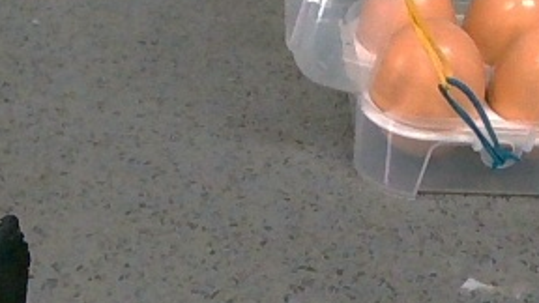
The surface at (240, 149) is 0.0 centimetres above the work surface.
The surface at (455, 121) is 3.7 centimetres above the work surface.
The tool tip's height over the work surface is 11.2 centimetres.
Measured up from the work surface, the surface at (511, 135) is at 3.4 centimetres.
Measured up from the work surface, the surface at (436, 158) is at 2.1 centimetres.
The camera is 18.3 centimetres above the work surface.
